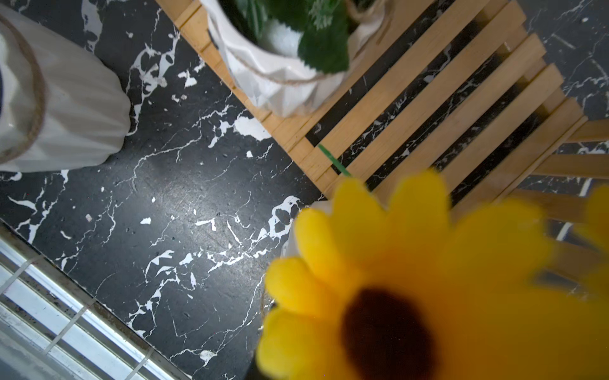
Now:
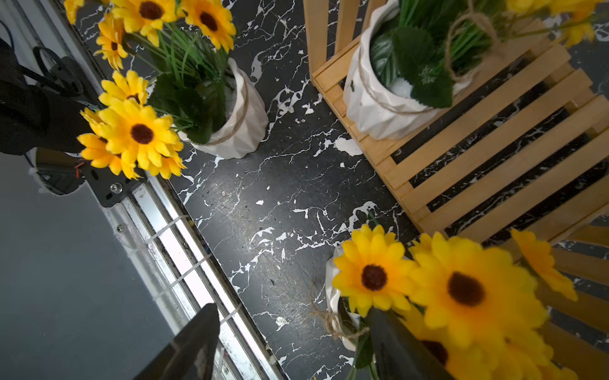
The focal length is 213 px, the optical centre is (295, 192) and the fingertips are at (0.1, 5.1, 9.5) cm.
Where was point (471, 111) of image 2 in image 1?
[398, 65]
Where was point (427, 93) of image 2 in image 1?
[321, 46]
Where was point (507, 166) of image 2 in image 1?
[439, 132]
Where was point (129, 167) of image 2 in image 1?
out of view
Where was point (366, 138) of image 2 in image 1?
[271, 115]
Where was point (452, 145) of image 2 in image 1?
[380, 112]
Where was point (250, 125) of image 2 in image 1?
[69, 119]
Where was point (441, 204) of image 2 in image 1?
[374, 186]
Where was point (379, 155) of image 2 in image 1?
[290, 138]
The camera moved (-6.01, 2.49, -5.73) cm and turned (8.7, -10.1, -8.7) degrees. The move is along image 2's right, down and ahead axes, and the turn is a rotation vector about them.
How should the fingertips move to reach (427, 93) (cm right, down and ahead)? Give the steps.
In image 1: (321, 46)
Lens distortion: small
Corrected for the turn = (321, 46) rotated by (-8.7, 10.1, 8.7) degrees = (375, 92)
Shift in x = 375 - 427 = -52 px
Pixels from centre = 375 - 295 = 80 px
Depth = (focal length * move right - pixels from centre * move ahead) / shift = (213 * (-6.01) - 80 * (-5.73)) / (-52) = (-1280.13 - (-458.4)) / (-52) = -821.73 / (-52) = 15.8 cm
Right of the camera ≈ 9.8 cm
Down from the camera ≈ -6.9 cm
Offset = (right, down, depth) - fingertips = (9.8, -6.9, 15.8) - (0.1, 5.1, 9.5) = (9.7, -12.0, 6.3) cm
If I closed now, would that point be between the fingertips? no
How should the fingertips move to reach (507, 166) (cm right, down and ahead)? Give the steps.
In image 1: (439, 132)
Lens distortion: small, but non-square pixels can throw off triangulation
Estimated depth ≈ 21.9 cm
Right of the camera ≈ 21.9 cm
Down from the camera ≈ -2.5 cm
Offset = (right, down, depth) - fingertips = (21.9, -2.5, 21.9) - (0.1, 5.1, 9.5) = (21.8, -7.6, 12.4) cm
If I closed now, would that point be between the fingertips? no
